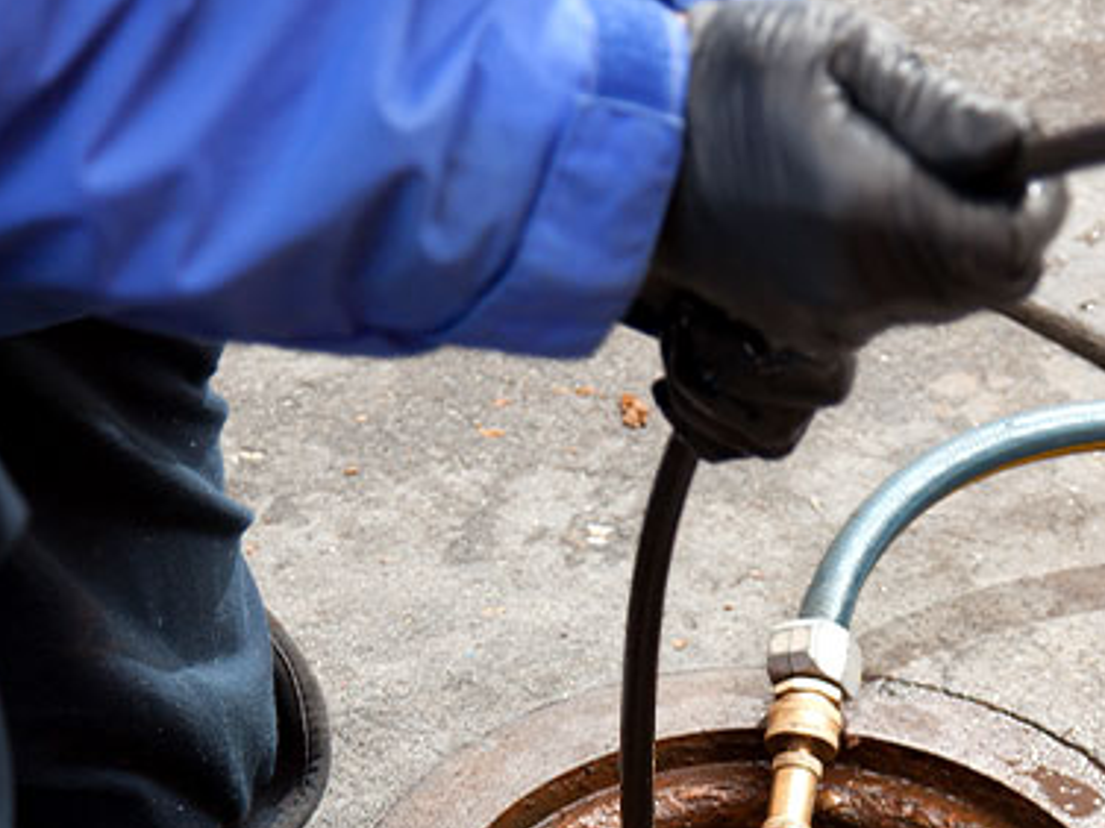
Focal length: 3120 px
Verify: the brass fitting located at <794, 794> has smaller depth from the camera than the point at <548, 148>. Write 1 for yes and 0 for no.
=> 0
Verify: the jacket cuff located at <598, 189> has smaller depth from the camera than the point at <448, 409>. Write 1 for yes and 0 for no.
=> 1
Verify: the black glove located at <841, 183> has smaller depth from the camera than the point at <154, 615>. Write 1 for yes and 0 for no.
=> 1
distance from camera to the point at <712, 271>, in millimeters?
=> Approximately 1070 millimeters.
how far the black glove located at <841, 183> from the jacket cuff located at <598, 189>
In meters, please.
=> The distance is about 0.085 meters.
